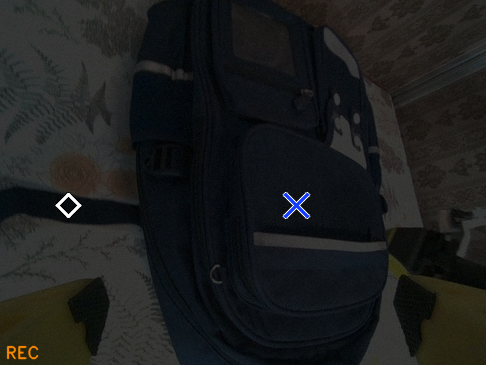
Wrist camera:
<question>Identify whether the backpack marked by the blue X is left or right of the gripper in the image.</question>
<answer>right</answer>
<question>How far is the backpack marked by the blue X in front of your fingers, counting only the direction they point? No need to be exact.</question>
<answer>about 6 inches</answer>
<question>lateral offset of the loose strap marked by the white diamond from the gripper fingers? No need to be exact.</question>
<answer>6 inches to the left</answer>
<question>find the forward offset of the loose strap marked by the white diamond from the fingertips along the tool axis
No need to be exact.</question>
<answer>about 6 inches</answer>
